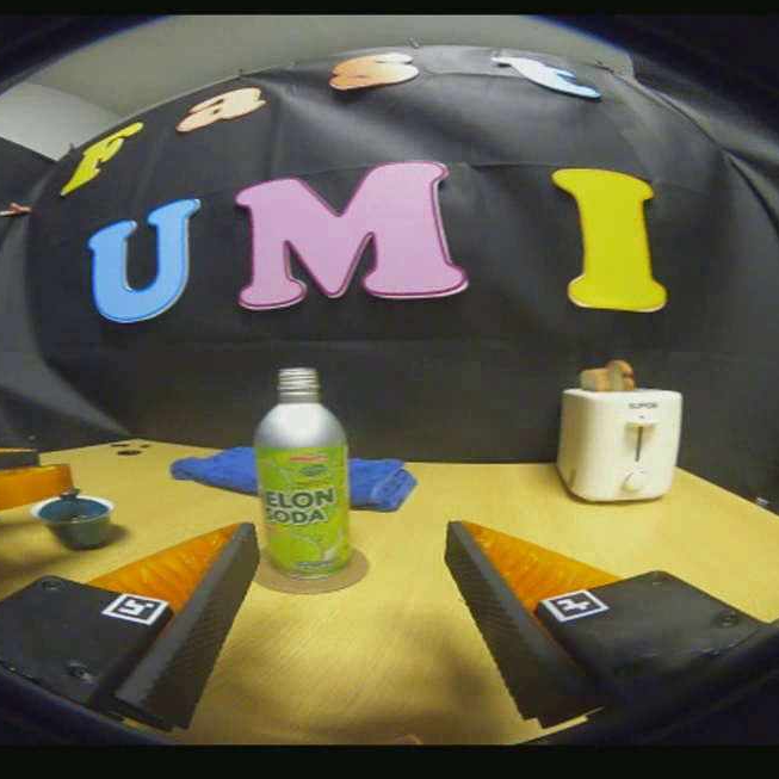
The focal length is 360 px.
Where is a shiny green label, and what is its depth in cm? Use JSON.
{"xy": [303, 476], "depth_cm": 24.9}
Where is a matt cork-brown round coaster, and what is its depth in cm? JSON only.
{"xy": [353, 576], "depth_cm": 26.5}
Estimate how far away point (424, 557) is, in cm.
29.8
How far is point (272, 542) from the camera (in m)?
0.267
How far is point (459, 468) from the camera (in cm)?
59.1
